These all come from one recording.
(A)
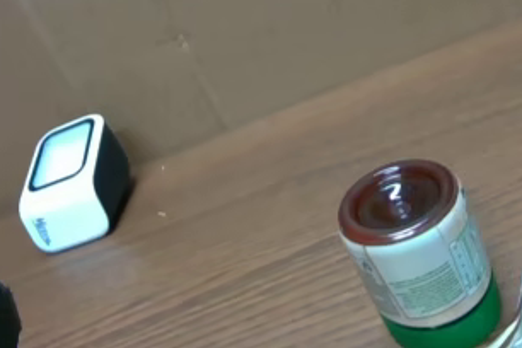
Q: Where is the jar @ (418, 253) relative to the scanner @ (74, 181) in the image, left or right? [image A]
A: right
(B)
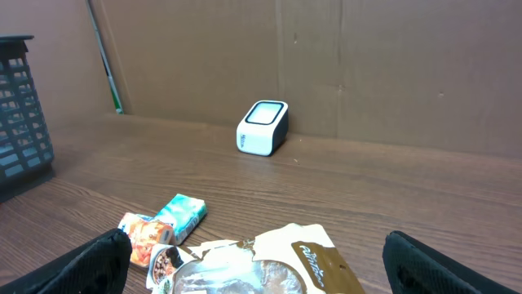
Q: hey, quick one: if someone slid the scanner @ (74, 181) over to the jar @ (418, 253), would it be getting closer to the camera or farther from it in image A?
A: closer
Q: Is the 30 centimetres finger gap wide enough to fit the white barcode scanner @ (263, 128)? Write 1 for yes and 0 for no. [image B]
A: 1
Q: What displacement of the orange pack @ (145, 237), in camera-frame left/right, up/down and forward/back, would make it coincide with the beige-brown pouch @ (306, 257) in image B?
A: right 18.7 centimetres, then down 1.0 centimetres, then back 3.1 centimetres
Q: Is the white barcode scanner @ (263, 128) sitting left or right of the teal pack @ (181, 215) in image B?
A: right
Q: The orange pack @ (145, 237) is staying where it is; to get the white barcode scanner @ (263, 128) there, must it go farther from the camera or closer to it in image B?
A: closer
